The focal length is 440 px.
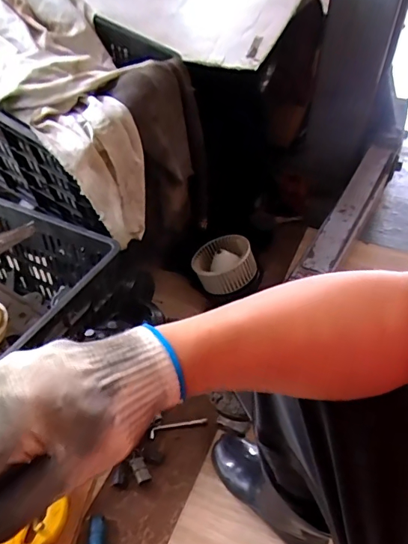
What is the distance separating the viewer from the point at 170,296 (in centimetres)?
112.4

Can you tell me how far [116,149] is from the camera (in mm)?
824

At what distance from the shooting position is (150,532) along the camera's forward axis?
0.71 meters

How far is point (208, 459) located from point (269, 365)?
0.59 meters

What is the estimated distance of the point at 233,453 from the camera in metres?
0.79

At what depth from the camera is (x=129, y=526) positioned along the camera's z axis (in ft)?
2.37

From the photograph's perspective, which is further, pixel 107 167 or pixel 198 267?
pixel 198 267

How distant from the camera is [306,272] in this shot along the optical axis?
1071 mm

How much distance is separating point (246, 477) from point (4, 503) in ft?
1.97

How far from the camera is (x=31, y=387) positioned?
8.78 inches

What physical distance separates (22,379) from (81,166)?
2.037 ft

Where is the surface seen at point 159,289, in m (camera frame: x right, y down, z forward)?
(-0.113, 0.049, 1.142)

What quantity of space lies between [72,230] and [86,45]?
0.42 metres

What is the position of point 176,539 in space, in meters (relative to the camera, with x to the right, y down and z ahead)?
(-0.047, 0.451, 0.707)

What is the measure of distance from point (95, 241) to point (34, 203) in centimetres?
31.5

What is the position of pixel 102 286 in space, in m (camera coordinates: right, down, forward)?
(-0.193, 0.031, 0.845)

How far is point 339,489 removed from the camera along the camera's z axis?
36.5 centimetres

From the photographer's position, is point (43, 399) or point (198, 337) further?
point (198, 337)

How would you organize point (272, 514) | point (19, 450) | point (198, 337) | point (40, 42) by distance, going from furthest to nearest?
point (40, 42) > point (272, 514) > point (198, 337) > point (19, 450)

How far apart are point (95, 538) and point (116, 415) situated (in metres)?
0.58

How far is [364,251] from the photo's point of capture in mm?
1357

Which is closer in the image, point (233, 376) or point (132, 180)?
point (233, 376)

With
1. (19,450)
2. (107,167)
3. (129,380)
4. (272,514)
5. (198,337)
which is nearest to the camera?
(19,450)
